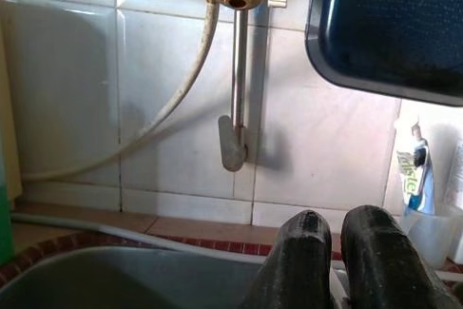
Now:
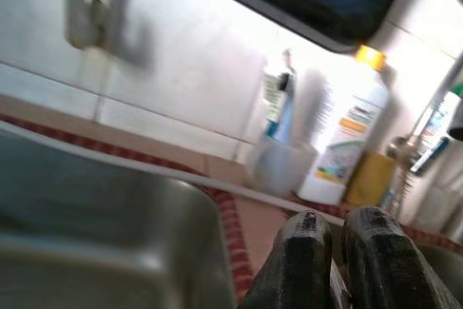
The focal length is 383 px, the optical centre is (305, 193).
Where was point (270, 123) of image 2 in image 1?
[411, 196]
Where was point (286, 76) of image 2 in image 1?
[422, 151]
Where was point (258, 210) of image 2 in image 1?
hidden
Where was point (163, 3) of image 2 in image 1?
[292, 110]
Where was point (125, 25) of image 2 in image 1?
[264, 138]
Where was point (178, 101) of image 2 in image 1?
[317, 191]
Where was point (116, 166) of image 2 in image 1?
hidden
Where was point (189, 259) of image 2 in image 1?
out of view
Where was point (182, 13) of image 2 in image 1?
[308, 114]
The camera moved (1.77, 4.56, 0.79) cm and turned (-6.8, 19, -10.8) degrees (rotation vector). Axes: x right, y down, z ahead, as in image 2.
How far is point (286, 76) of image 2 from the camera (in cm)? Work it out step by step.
Same point in image 1: (422, 151)
Lens distortion: small
With the camera's turn undone = (422, 151) rotated by (6.8, -19, 10.8) degrees = (303, 118)
Shift in y = 118 − 76 = 42 px
Pixels from centre = 118 − 193 = -75 px
Depth = (focal length × move down − pixels from centre × move ahead) / shift = (383 × 4.56 − (-75) × 0.79) / 42 = (1746.48 − (-59.25)) / 42 = 1805.73 / 42 = 43.0 cm
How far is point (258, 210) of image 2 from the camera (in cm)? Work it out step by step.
Same point in image 1: hidden, so can't triangulate
Depth by eye ≈ 47.6 cm
